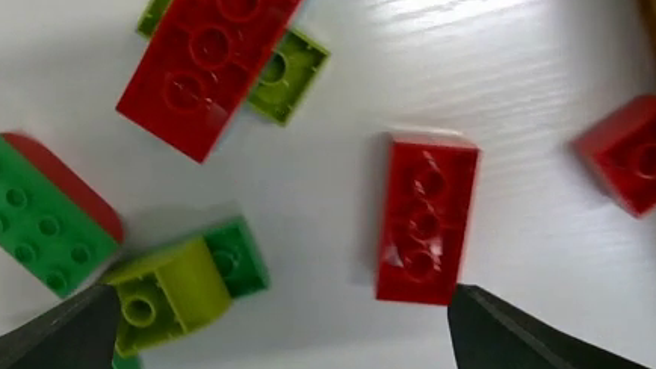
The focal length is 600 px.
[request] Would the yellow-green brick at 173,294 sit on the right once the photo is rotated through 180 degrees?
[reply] Yes
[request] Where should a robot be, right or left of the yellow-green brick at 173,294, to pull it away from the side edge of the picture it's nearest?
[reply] Right
